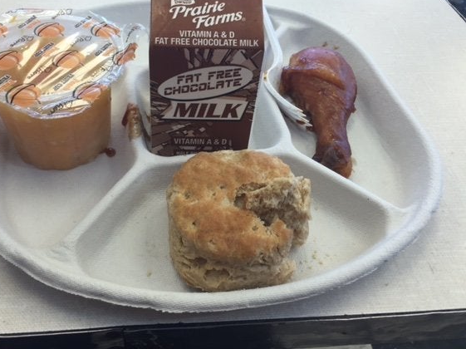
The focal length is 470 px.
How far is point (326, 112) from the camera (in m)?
0.32
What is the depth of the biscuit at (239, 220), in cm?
22.1
